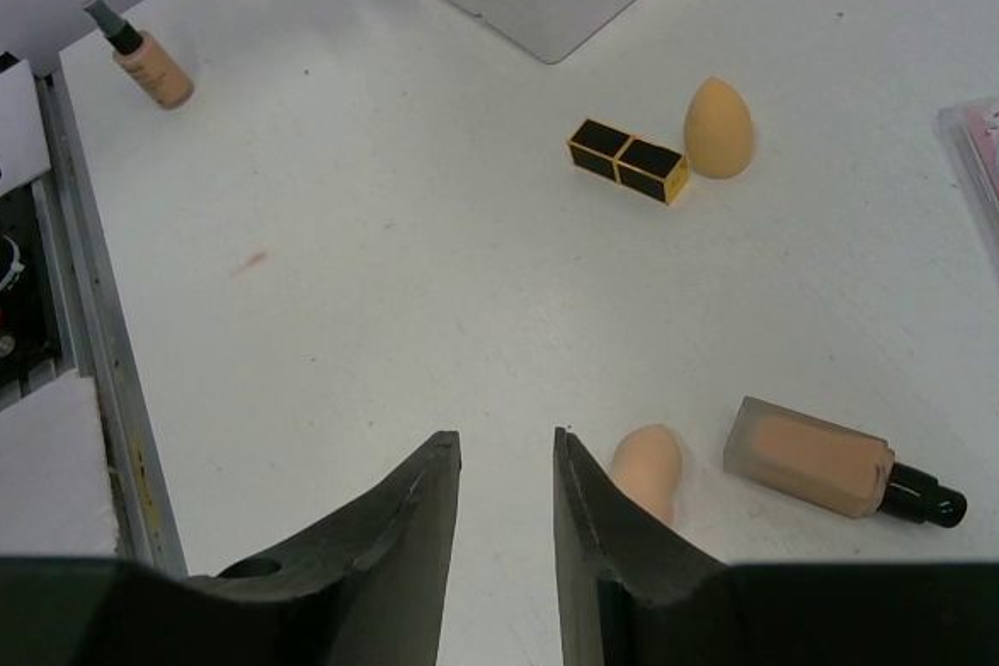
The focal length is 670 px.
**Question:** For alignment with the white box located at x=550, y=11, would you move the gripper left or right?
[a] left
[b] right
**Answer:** [b]

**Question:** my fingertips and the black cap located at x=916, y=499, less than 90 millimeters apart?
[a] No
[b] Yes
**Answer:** [a]

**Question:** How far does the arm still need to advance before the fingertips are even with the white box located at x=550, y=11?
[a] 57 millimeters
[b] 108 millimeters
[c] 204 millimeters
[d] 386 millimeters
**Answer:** [d]

